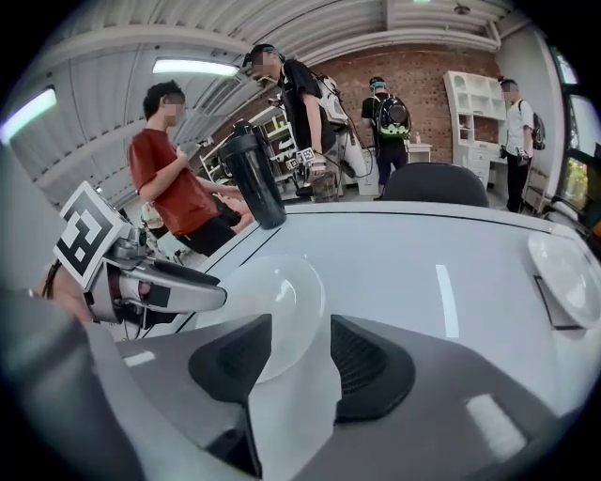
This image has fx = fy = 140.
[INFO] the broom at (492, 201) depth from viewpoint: Broom not visible
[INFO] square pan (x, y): Not found
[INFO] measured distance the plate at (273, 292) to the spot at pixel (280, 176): 346.4cm
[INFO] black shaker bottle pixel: (255, 179)
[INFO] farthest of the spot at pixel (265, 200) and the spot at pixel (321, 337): The spot at pixel (265, 200)
